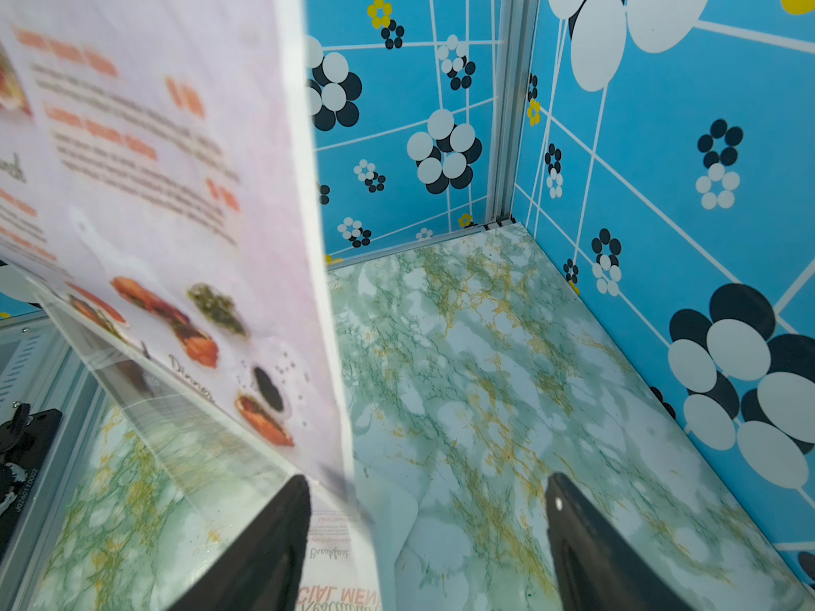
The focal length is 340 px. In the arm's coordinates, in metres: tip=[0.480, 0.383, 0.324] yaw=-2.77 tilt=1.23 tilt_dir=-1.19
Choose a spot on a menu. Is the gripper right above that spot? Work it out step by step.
Menu: at (116, 117)
Going straight down, the gripper lands at: (423, 602)
Gap right in the picture ~ -0.056 m
Gap up in the picture ~ 0.037 m
Picture right, in the arm's axes = (cos(yaw), sin(yaw)) = (cos(-2.77), sin(-2.77)) = (-0.932, -0.363)
Picture up, in the arm's axes = (-sin(yaw), cos(yaw)) = (0.363, -0.932)
Move = gap right * picture right + gap up * picture up = -0.056 * (-0.932, -0.363) + 0.037 * (0.363, -0.932) = (0.066, -0.014) m
Target = tip + move = (0.480, 0.383) + (0.066, -0.014) = (0.546, 0.369) m
Length of the move = sqrt(0.066**2 + (-0.014)**2) = 0.067 m
Lined up (within 0.02 m)? 0.067 >= 0.02, so no
